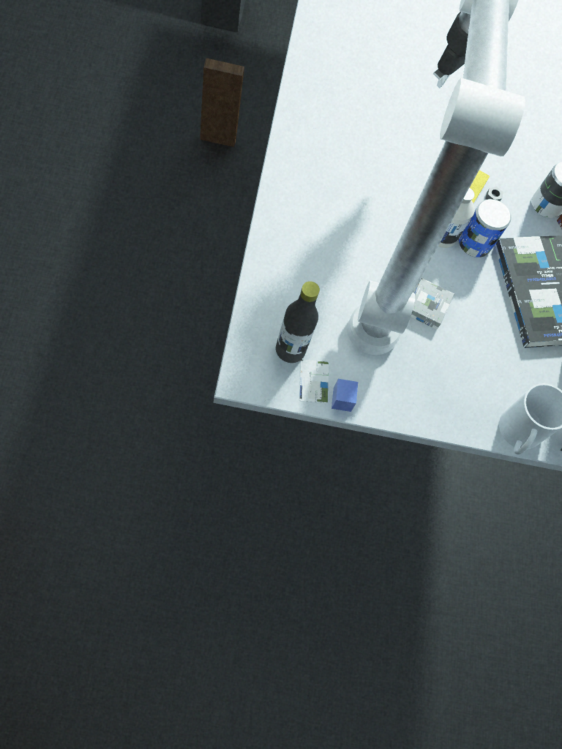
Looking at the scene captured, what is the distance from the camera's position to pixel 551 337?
59.87 inches

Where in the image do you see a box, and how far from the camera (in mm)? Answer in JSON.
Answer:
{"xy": [430, 303], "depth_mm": 1516}

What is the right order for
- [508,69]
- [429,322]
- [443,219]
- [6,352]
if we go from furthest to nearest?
1. [6,352]
2. [508,69]
3. [429,322]
4. [443,219]

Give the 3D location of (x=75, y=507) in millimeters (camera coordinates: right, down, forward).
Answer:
(-601, 388, 2208)

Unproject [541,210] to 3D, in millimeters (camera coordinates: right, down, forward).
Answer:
(572, -361, 1662)

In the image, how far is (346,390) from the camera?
4.573ft

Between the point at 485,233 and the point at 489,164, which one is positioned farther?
the point at 489,164

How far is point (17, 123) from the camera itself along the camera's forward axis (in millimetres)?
2726

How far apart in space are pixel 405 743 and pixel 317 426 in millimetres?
939

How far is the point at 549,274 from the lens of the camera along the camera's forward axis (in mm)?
1583

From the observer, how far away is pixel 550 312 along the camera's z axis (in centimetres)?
154.5

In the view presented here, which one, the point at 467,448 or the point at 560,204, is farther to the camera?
the point at 560,204

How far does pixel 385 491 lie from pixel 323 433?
10.34 inches

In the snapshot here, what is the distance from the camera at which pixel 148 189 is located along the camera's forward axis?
2.687 m

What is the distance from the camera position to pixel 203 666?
6.829 feet

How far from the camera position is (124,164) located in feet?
8.915

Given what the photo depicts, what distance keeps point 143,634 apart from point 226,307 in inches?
41.84

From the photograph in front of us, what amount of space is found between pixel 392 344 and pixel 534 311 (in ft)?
1.049

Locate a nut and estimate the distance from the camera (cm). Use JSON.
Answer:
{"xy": [495, 192], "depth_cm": 167.7}
